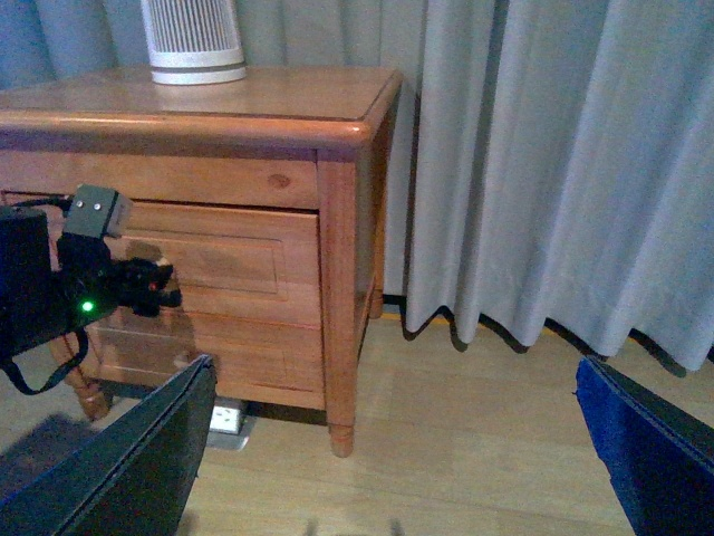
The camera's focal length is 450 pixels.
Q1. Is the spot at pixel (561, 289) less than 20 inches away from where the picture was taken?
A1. no

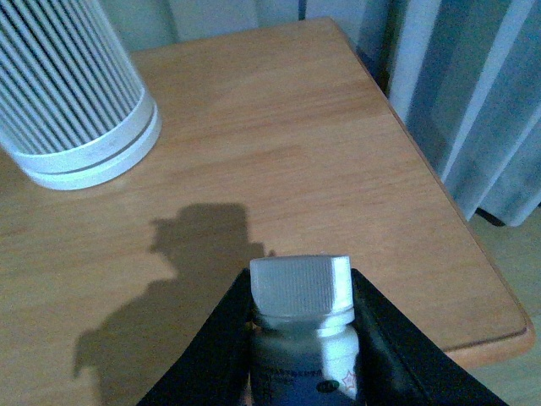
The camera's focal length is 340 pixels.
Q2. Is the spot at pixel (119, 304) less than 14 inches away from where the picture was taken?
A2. yes

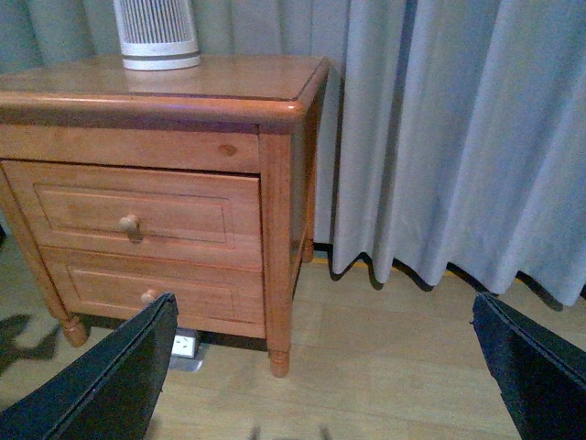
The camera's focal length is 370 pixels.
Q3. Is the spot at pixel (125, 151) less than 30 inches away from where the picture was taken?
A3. yes

